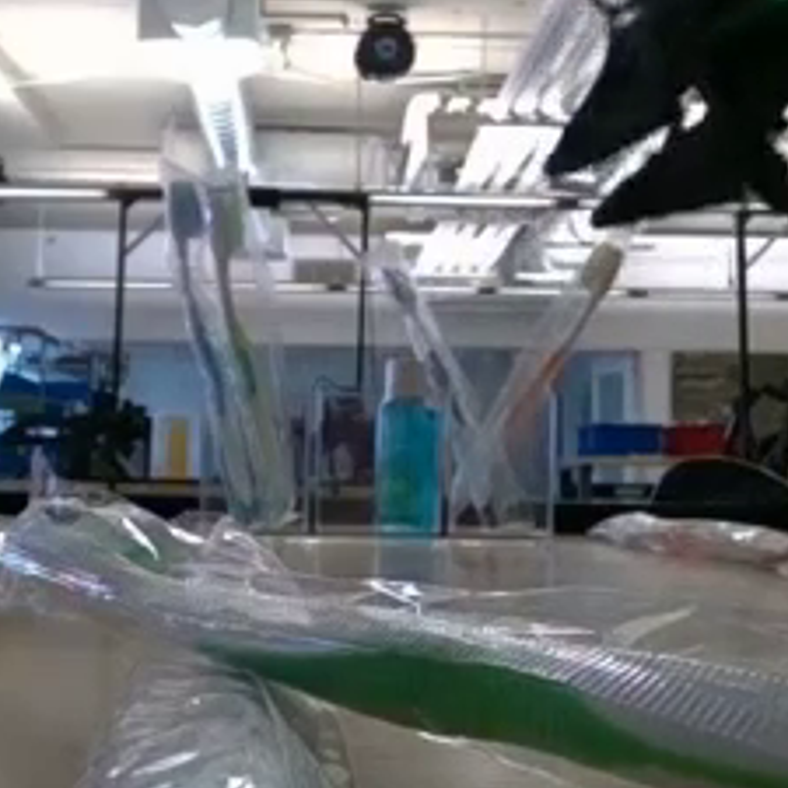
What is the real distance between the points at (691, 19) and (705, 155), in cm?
12.5
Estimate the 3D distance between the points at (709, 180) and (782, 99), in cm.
5.7
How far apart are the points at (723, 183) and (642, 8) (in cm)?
12.7
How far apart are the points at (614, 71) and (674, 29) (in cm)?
6.4
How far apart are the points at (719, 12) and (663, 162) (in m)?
0.082
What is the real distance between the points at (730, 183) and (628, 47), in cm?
10.0
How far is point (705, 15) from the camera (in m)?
0.481
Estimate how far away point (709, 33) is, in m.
0.485
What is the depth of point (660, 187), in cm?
58.9
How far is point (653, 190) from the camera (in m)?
0.590
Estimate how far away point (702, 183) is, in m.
0.578
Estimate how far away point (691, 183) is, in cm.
58.1
